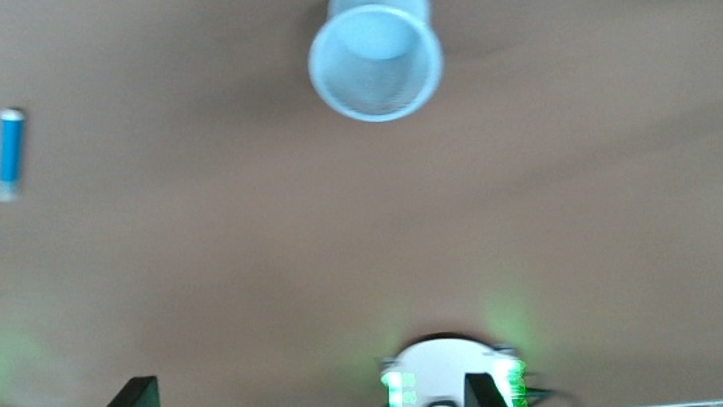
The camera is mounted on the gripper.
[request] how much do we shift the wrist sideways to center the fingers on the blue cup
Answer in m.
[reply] right: 0.039
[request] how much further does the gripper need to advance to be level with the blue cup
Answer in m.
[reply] 0.309
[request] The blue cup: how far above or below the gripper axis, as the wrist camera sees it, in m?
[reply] up: 0.141
